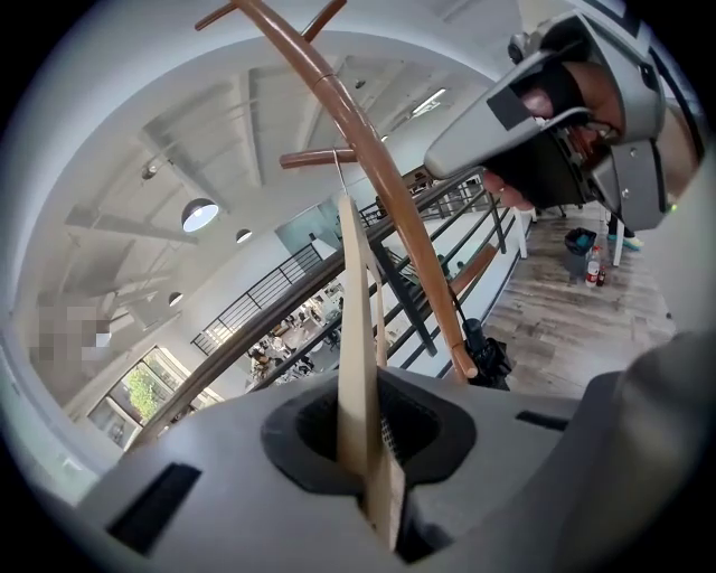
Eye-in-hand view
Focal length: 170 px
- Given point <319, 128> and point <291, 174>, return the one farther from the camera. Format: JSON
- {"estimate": "point <291, 174>"}
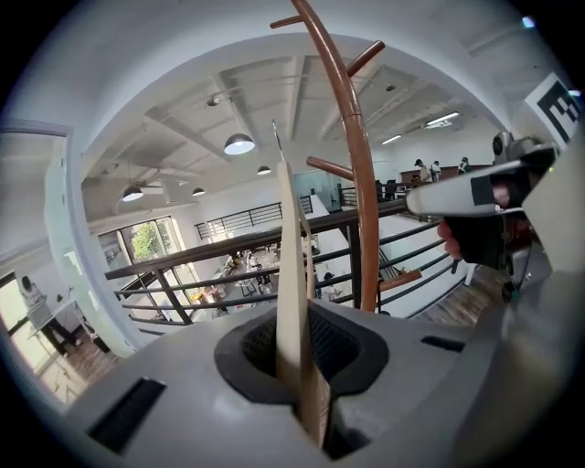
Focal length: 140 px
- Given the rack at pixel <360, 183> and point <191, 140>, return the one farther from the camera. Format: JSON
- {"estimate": "point <191, 140>"}
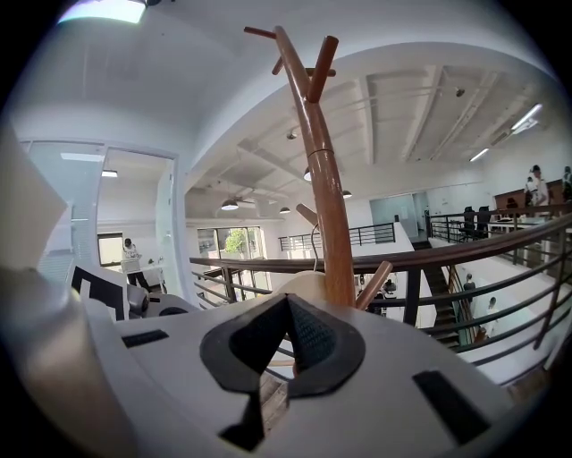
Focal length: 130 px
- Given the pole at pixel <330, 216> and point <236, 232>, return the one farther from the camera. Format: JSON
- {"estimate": "point <236, 232>"}
